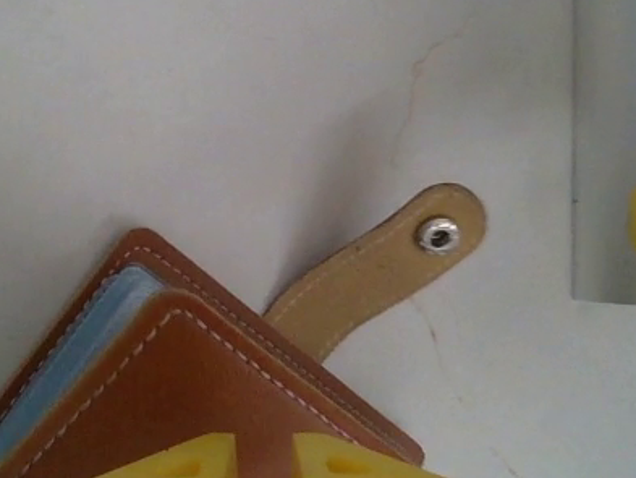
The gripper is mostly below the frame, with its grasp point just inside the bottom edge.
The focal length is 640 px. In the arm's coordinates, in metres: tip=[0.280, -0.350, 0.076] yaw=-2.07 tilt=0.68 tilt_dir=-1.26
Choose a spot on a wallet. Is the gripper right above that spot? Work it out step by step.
Wallet: pixel (222, 376)
Where the gripper would land: (232, 445)
Offset right in the picture ≈ -0.002 m
Offset up in the picture ≈ 0.012 m
Picture right, in the arm's axes = (cos(yaw), sin(yaw)) = (cos(-2.07), sin(-2.07)) = (-0.479, -0.878)
Picture up, in the arm's axes = (-sin(yaw), cos(yaw)) = (0.878, -0.479)
Move = offset right * picture right + offset up * picture up = -0.002 * (-0.479, -0.878) + 0.012 * (0.878, -0.479) = (0.011, -0.004) m
New position = tip + move = (0.280, -0.350) + (0.011, -0.004) = (0.291, -0.354) m
Length of the move = sqrt(0.011^2 + (-0.004)^2) = 0.012 m
Lined up (within 0.02 m)? 0.012 < 0.02, so yes
